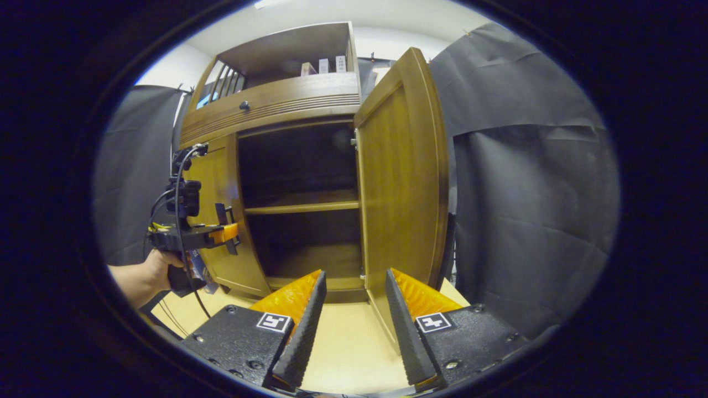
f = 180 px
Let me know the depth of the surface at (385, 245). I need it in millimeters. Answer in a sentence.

The depth of the surface at (385, 245) is 264 millimeters.

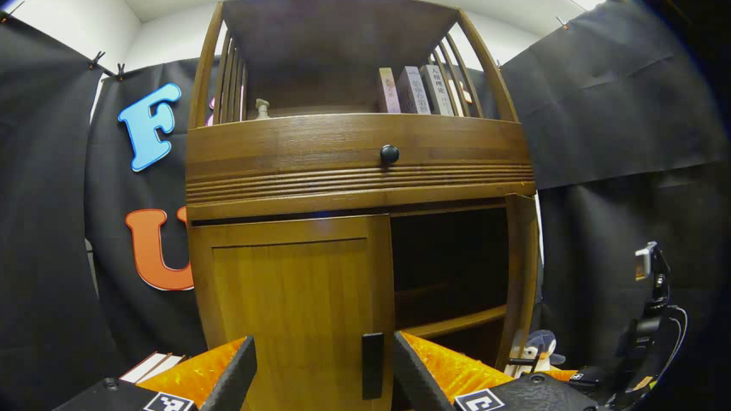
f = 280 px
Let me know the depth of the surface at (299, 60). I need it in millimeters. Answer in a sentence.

The depth of the surface at (299, 60) is 653 millimeters.

